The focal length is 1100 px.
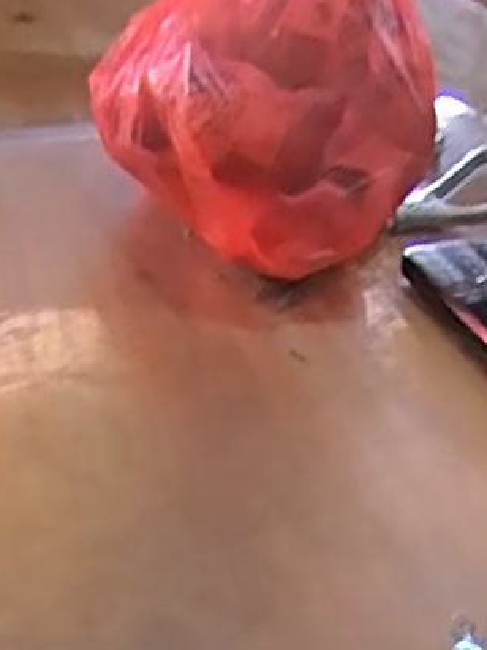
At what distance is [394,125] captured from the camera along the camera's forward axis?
459mm

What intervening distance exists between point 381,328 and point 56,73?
56.8 centimetres

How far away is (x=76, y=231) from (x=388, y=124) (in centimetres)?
15.2

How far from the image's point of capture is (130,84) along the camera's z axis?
1.598 ft

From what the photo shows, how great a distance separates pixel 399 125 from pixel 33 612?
0.250 m

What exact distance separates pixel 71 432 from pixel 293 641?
0.382 ft

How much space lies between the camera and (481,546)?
0.376m

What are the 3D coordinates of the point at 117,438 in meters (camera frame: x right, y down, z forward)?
(-0.046, 0.042, 0.401)

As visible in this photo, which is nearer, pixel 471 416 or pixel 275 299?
pixel 471 416

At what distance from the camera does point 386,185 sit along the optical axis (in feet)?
1.505

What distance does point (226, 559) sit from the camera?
35.6 cm

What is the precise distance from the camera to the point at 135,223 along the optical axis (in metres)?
0.518

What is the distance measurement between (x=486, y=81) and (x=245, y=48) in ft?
1.679

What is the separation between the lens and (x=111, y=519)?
36.3cm

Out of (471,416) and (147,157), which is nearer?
(471,416)

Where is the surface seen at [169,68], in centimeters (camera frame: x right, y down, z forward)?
(-3.0, -10.2, 45.2)

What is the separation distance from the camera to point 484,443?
16.64 inches

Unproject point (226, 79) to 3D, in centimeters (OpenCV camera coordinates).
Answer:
(-0.7, -9.5, 44.0)

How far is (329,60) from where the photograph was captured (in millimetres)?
450

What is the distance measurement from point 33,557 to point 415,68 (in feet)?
0.832
